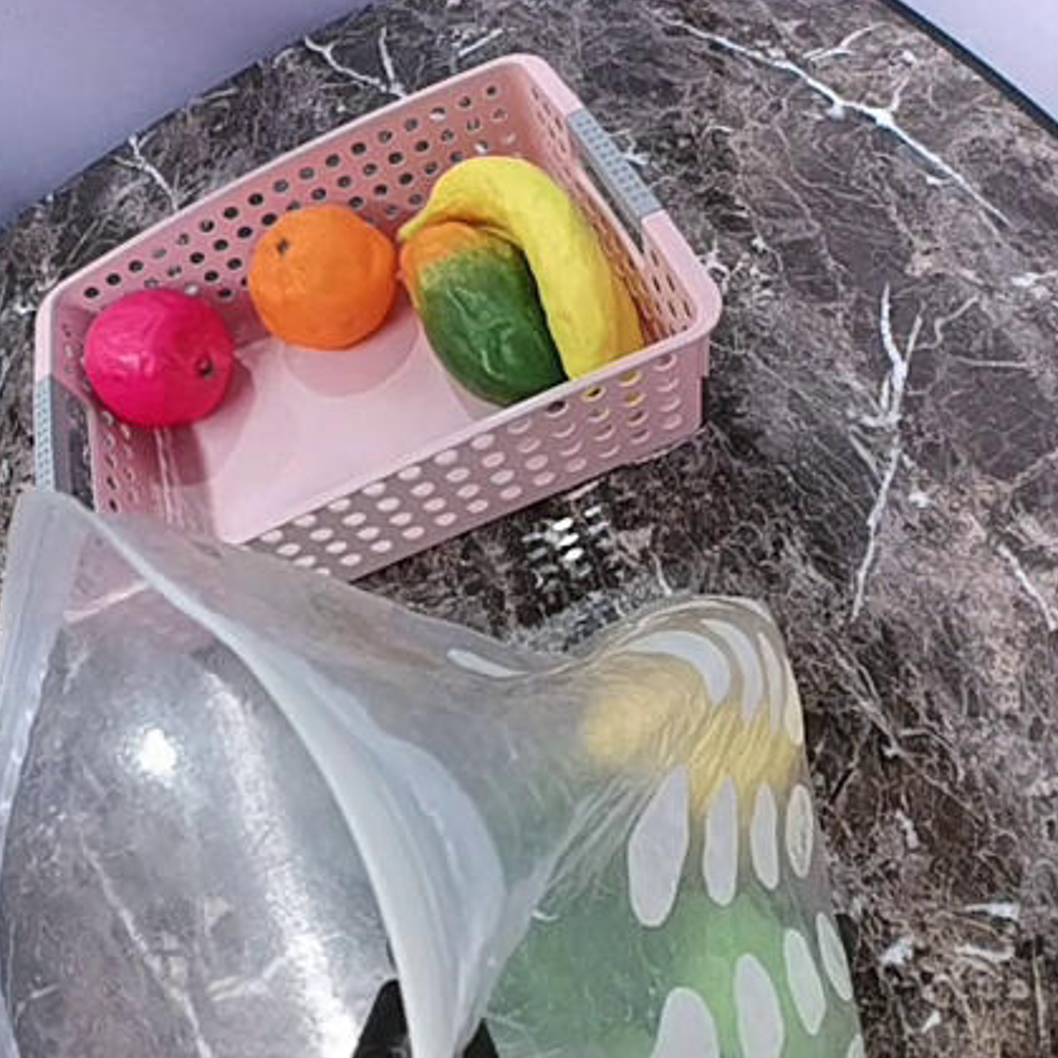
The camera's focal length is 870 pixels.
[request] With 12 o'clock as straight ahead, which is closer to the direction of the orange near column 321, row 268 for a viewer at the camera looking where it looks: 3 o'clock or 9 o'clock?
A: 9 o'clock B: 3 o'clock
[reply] A
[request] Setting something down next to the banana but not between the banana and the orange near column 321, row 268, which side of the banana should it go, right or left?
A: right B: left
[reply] A
